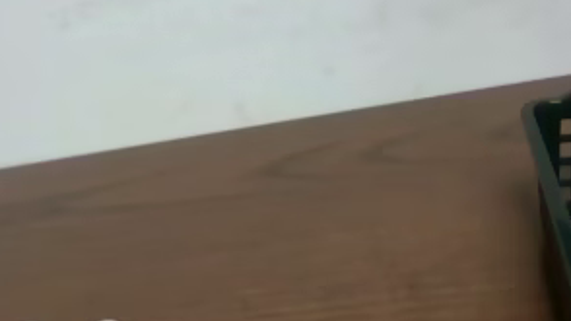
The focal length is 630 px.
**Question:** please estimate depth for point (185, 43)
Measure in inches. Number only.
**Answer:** 23.3

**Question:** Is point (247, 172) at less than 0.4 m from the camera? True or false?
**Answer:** false

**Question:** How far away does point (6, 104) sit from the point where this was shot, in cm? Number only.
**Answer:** 61.8

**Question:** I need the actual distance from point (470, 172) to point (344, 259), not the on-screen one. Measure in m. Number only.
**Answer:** 0.136

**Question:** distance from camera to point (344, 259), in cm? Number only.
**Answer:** 40.8

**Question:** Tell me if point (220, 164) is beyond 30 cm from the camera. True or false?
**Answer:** true

